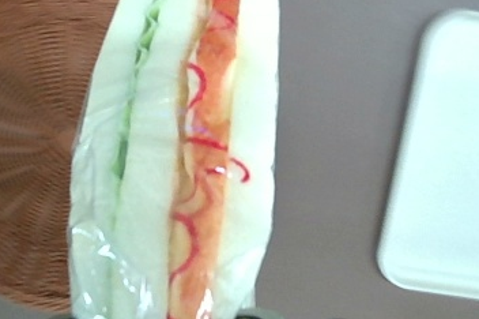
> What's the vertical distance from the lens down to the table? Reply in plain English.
It's 18.8 inches up.
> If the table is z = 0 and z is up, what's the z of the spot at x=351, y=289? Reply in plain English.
It's 0.0 inches up.
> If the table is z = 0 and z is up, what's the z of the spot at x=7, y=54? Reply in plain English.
It's 0.7 inches up.
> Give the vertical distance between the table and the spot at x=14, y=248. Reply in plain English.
Its height is 0.7 inches.
